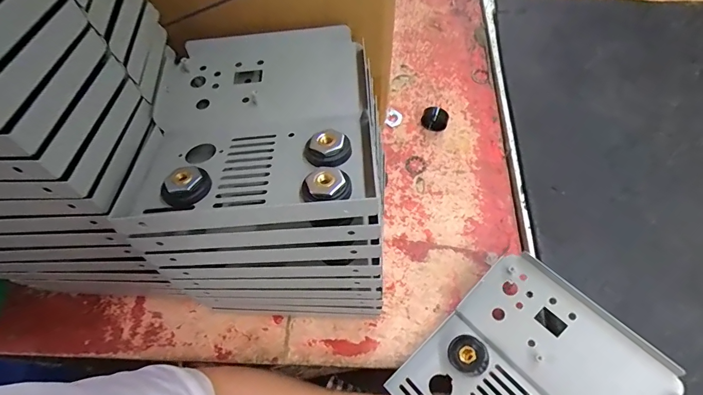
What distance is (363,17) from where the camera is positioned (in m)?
0.326

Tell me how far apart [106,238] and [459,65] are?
0.440 metres

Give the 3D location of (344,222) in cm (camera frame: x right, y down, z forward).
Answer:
(-0.4, 1.5, 23.3)

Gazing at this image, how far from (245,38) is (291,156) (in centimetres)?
12.0

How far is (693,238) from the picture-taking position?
375mm

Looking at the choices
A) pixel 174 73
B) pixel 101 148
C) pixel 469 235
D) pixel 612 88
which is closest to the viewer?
pixel 101 148

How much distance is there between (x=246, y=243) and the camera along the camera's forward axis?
0.247 meters

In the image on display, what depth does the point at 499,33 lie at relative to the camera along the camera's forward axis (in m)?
0.514

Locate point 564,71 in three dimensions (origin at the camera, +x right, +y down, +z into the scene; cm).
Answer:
(26.4, -15.6, 48.8)

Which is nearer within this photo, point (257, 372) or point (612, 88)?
point (257, 372)

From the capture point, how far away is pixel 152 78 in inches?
12.04

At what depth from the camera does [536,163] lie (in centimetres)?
42.5

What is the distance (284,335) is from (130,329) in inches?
6.13

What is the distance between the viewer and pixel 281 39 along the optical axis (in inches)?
12.32

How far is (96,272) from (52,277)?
48 mm

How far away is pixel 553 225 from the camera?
39.2cm

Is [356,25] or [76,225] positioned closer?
[76,225]

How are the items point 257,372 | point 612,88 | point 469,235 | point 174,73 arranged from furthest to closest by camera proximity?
point 612,88, point 469,235, point 257,372, point 174,73

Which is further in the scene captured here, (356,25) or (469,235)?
(469,235)

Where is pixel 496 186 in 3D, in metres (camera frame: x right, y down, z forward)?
(0.158, -0.012, 0.429)

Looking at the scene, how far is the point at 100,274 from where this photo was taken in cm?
32.6

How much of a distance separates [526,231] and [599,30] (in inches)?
12.41

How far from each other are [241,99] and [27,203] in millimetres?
152
